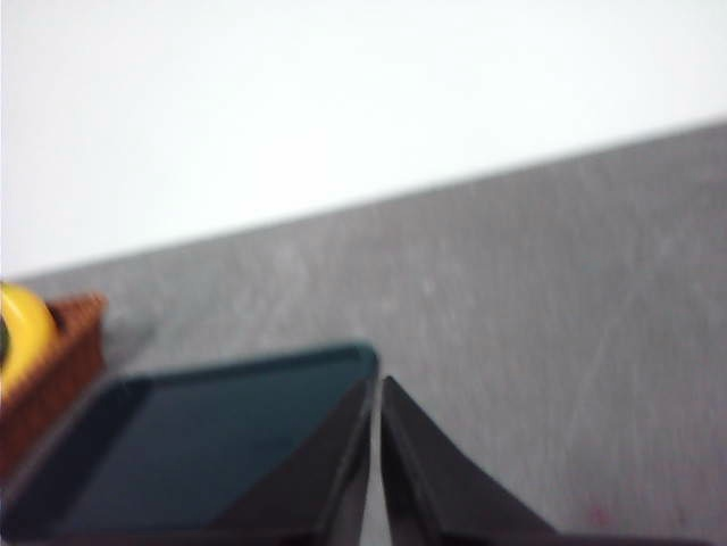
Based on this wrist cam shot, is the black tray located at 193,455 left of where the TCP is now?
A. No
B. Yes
B
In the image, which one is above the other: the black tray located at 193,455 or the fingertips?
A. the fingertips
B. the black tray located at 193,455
A
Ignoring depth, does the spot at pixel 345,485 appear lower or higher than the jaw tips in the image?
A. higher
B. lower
B
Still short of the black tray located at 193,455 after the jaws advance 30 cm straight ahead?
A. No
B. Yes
A
